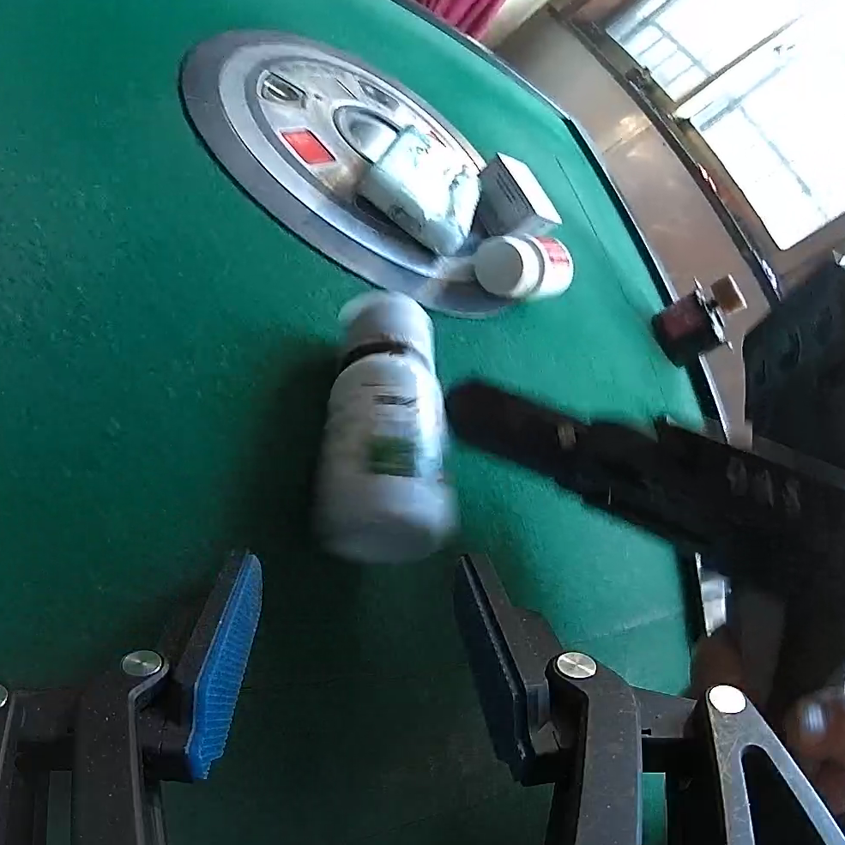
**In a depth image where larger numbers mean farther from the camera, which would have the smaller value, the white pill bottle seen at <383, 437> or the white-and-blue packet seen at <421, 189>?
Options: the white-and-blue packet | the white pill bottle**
the white pill bottle

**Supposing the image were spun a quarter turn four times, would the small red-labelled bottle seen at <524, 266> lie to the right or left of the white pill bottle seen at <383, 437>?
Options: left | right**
right

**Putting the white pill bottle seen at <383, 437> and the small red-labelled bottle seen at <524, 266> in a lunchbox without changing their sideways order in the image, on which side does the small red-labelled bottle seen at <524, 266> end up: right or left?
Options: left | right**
right

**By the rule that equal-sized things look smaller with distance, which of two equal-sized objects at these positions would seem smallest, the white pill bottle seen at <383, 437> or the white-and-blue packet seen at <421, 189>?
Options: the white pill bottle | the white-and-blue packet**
the white-and-blue packet

